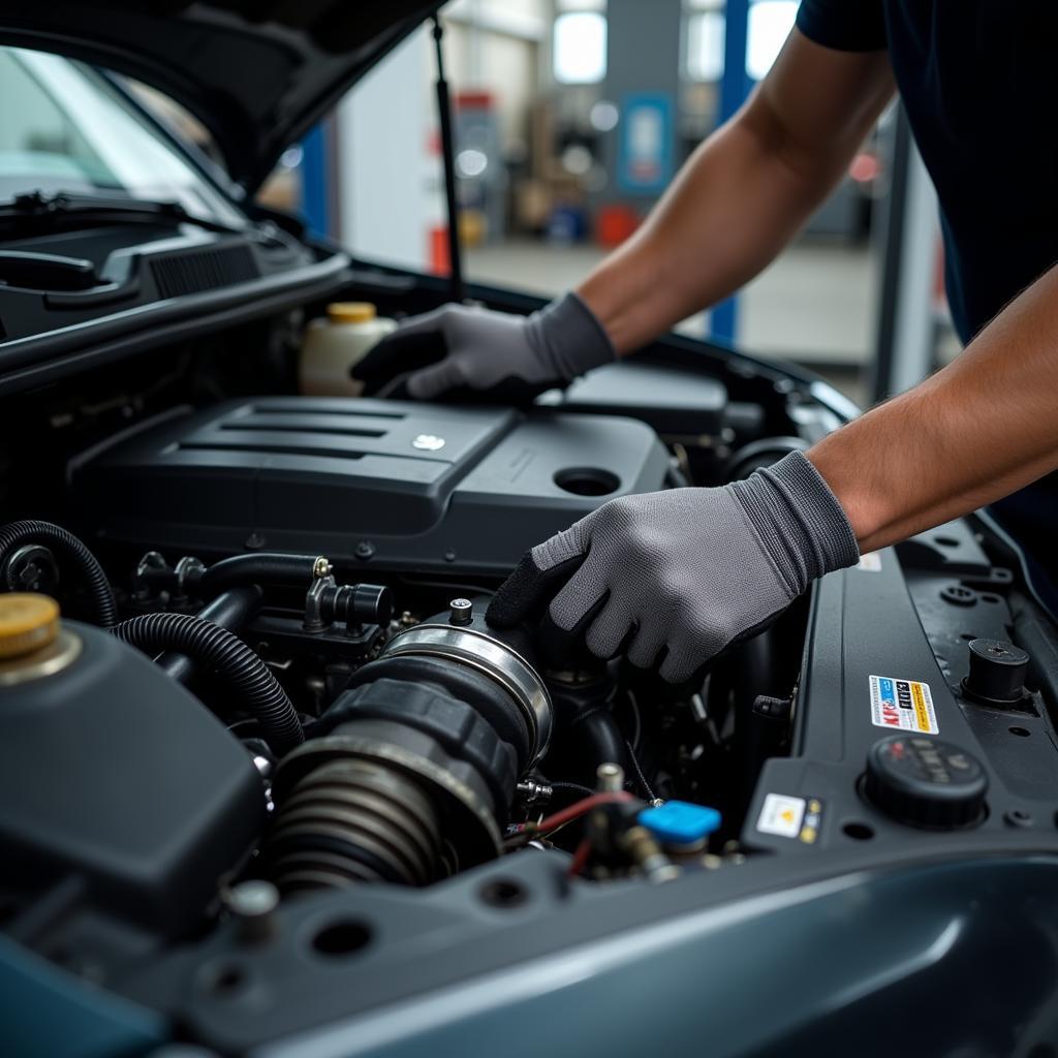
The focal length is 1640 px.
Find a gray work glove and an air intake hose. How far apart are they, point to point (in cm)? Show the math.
Gray work glove: pixel (684, 566), depth ≈ 106.7 cm
Air intake hose: pixel (409, 765), depth ≈ 90.6 cm
Difference in the image plane ≈ 19.7 cm
Depth difference = 106.7 − 90.6 = 16.1 cm
Straight-line distance = √(difference in the image plane² + depth difference²) = √(19.7² + 16.1²) = 25.4 cm
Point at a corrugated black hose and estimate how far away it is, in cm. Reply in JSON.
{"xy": [224, 666], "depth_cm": 104.1}
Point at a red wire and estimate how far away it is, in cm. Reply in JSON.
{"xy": [577, 810], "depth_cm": 92.4}
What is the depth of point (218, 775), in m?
0.86
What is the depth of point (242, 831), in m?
0.86
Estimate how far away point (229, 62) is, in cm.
159.2
